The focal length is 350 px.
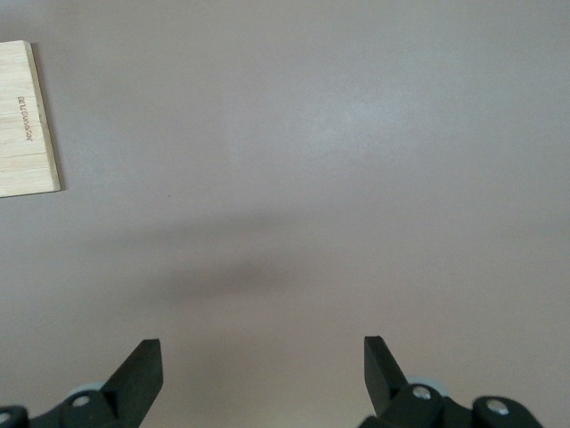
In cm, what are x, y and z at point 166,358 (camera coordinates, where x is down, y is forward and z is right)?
(26.3, 63.1, -22.2)

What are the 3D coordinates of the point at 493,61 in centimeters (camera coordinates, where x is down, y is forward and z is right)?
(-24.2, 53.8, 32.6)

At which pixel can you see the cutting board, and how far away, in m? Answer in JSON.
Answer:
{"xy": [27, 125], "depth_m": 0.554}

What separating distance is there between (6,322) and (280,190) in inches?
22.08

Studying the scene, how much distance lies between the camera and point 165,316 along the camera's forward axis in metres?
0.619

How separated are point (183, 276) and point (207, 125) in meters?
0.265

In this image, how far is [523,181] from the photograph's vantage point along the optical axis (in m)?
0.565

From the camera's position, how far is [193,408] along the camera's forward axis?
646 millimetres

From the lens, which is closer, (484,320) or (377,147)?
(377,147)

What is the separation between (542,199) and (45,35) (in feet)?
2.808

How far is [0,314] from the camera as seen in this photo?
0.627 meters

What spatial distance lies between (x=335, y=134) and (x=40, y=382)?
0.712 meters

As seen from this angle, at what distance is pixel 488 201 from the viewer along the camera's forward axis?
572 mm

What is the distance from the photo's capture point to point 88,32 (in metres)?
0.548

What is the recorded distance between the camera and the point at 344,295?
1.981ft

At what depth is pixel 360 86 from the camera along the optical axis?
0.550m

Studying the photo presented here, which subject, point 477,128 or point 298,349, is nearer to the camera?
point 477,128

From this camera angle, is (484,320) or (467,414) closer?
(467,414)
